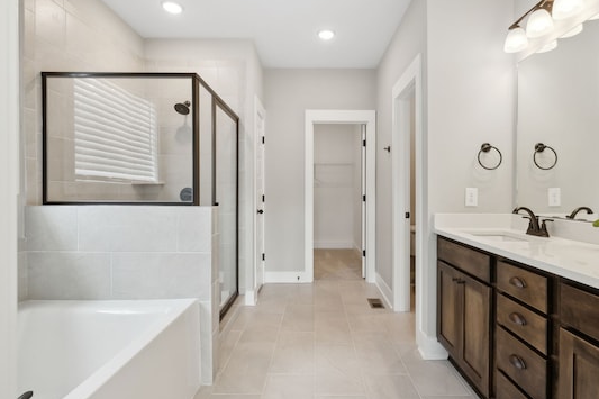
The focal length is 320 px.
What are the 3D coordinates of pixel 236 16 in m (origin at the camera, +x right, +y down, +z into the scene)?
(-0.54, -1.59, 2.75)

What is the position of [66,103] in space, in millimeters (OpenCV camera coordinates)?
(-1471, -608, 2065)

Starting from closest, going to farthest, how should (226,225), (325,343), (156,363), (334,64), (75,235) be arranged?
(156,363), (75,235), (325,343), (226,225), (334,64)

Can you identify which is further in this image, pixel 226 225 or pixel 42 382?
pixel 226 225

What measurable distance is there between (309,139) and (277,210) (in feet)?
3.05

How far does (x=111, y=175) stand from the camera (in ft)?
7.40

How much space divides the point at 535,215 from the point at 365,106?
7.73 feet

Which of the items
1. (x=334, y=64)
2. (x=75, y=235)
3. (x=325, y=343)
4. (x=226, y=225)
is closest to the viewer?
(x=75, y=235)

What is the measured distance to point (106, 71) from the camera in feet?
8.73

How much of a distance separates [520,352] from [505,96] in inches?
63.4

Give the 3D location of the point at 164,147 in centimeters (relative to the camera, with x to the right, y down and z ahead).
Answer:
(-90, -35, 217)

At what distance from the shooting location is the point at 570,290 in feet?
3.42

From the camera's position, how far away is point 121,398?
1.20 meters

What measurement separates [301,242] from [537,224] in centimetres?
247

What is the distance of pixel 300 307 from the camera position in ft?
10.1

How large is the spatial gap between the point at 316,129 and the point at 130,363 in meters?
5.33

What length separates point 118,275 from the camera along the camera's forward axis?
183cm

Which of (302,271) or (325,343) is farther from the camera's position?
(302,271)

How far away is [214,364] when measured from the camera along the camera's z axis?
1947 mm

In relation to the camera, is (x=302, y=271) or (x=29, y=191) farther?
(x=302, y=271)

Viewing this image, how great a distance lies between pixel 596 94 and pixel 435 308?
1.51 m

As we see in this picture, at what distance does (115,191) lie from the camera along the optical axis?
2.17 metres

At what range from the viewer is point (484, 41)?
2071mm
